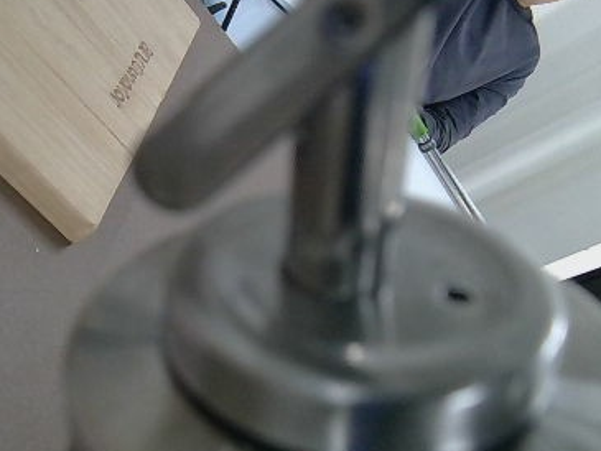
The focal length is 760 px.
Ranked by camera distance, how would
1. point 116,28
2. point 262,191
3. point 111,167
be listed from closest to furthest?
1. point 111,167
2. point 116,28
3. point 262,191

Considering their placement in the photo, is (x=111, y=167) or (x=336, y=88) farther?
(x=111, y=167)

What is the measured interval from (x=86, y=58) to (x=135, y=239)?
9.7 centimetres

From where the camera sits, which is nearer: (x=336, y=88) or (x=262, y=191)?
(x=336, y=88)

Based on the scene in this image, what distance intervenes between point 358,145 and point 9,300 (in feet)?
0.764

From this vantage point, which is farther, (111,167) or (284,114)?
(111,167)

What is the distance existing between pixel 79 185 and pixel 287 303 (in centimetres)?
24.8

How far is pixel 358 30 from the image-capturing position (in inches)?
3.88

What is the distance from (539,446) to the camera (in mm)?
112

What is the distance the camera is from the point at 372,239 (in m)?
0.117

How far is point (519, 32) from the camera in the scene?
1.674m

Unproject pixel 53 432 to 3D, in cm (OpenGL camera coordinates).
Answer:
(-9.8, -8.2, -28.8)

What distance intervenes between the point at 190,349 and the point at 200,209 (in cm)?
34.5

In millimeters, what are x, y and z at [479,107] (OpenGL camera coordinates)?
(383, 251, -1727)

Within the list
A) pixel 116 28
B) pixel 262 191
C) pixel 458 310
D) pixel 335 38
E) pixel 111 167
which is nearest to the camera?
pixel 335 38

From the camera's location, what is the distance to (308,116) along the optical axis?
106 mm

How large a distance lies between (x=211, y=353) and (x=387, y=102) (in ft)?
0.142

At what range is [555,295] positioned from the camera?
13.1cm

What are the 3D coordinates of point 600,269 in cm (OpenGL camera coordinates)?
(26.9, -4.1, -72.5)

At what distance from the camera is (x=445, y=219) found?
0.145 meters

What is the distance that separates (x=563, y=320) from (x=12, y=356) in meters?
0.227

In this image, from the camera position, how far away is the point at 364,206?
114 millimetres

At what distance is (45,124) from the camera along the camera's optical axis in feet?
1.127
